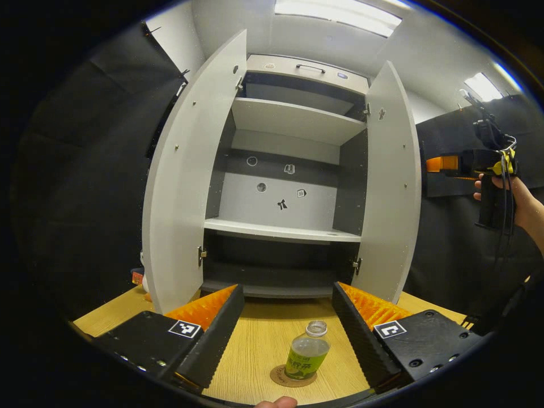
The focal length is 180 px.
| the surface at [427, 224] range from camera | 0.92 m |
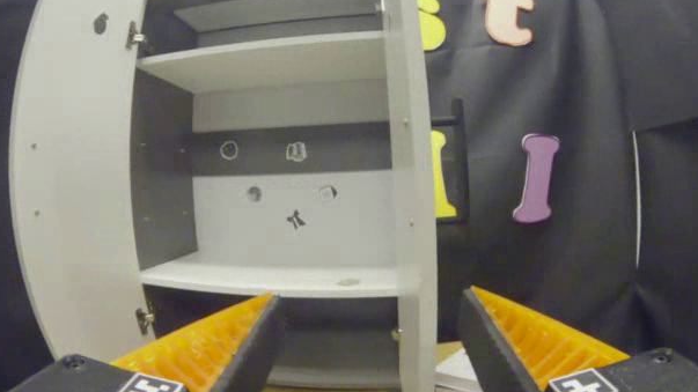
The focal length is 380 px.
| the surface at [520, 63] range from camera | 0.97 m |
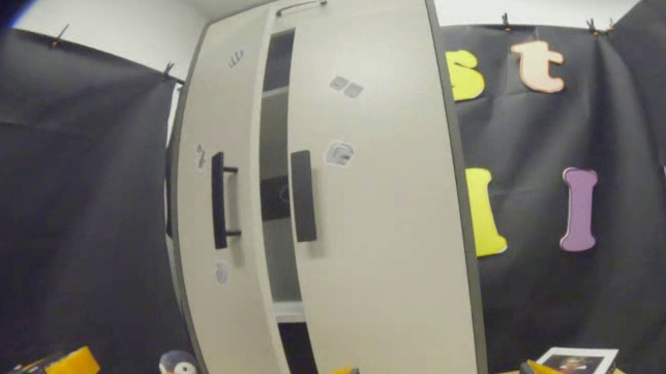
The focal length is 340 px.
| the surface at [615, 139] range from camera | 0.78 m |
